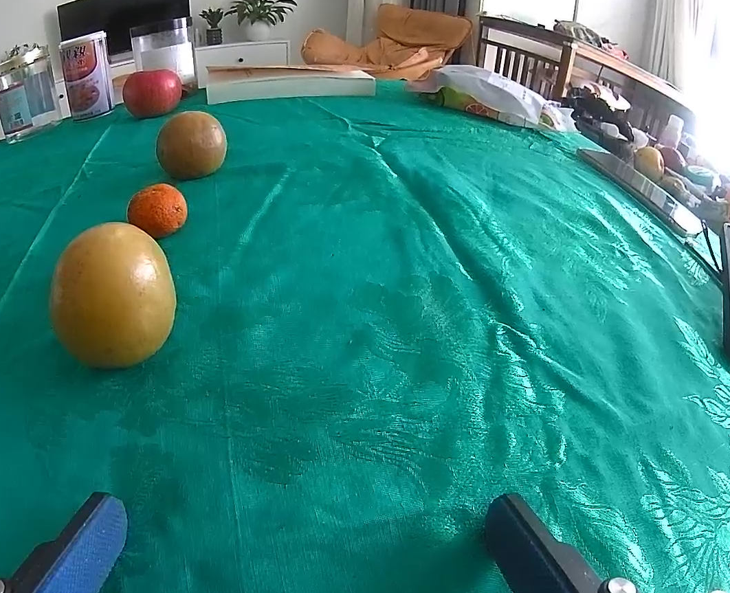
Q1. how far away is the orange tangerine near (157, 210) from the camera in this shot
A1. 7.7 in.

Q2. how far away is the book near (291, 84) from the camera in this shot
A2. 18.3 in.

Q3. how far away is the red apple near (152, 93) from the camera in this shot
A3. 15.2 in.

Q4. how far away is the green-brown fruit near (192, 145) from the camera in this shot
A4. 9.7 in.

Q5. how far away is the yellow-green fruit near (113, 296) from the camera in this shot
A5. 4.5 in.

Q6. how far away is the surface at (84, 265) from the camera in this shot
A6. 4.4 in.

